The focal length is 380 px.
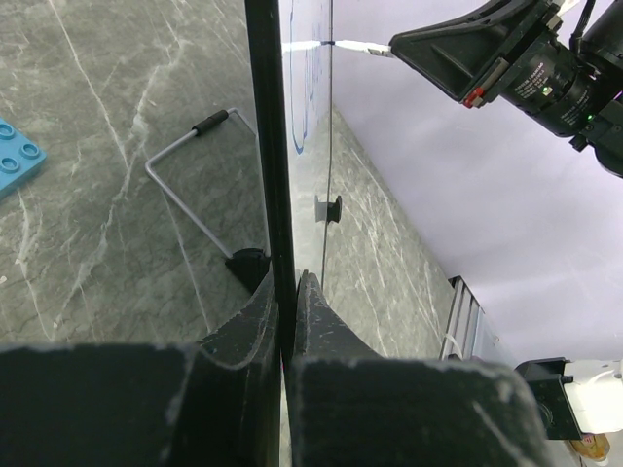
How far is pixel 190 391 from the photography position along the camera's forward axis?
1.41 inches

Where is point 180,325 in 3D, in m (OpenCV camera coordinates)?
(-0.094, 0.065, 0.275)

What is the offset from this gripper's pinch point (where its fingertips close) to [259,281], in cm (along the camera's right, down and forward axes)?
(-3.8, 2.2, 18.0)

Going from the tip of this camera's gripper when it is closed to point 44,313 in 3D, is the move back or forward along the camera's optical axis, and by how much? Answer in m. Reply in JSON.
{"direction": "forward", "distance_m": 0.068}

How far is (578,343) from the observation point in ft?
2.192

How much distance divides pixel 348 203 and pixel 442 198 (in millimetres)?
215

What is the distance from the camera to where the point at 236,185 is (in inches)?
14.78

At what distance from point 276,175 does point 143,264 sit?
220 millimetres

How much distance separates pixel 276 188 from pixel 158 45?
0.366m

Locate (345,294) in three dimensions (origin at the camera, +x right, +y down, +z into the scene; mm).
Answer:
(40, 66, 433)

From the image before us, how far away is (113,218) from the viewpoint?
27.0 cm

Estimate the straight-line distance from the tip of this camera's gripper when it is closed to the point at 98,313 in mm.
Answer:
159

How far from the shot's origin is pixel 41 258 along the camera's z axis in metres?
0.228

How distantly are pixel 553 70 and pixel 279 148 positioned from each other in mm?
349

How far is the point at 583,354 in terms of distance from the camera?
67.4 cm

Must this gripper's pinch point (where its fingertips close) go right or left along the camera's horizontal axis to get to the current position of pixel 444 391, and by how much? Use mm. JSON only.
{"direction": "right", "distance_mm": 17}

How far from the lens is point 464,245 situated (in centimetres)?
67.1

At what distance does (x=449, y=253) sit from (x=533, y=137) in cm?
23.5

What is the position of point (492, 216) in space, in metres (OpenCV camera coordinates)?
(0.301, -0.032, 0.627)

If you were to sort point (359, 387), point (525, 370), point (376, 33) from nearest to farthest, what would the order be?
1. point (359, 387)
2. point (525, 370)
3. point (376, 33)

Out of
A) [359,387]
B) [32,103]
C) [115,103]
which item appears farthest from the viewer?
[115,103]

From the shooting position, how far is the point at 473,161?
23.60 inches

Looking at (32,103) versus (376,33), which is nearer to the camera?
(32,103)

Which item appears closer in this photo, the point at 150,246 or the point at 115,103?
the point at 150,246

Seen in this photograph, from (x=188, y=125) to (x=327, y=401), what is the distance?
0.368m

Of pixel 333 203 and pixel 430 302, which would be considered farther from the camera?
pixel 430 302

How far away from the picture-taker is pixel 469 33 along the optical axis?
0.325 m
